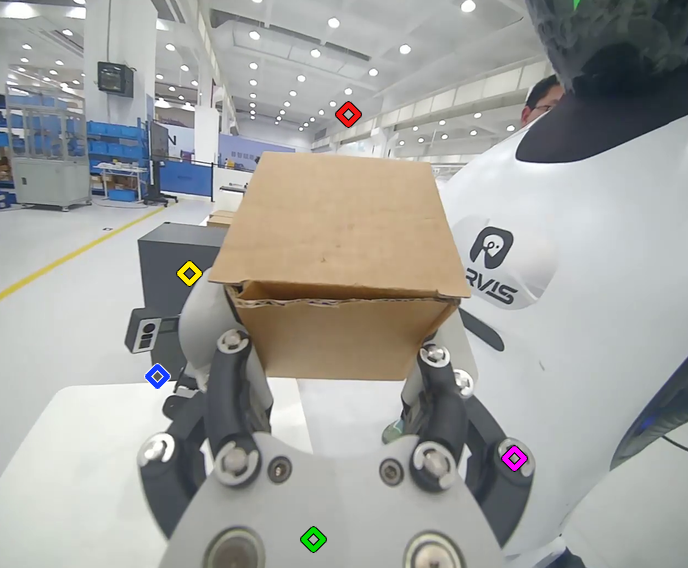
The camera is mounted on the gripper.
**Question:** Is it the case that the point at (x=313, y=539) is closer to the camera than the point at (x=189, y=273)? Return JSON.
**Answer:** {"value": true}

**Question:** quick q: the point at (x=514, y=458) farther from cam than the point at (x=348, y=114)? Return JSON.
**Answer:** {"value": false}

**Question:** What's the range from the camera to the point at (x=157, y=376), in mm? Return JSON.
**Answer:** {"value_mm": 1217}

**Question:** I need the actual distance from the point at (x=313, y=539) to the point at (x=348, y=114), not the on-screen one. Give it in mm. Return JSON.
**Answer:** {"value_mm": 9598}

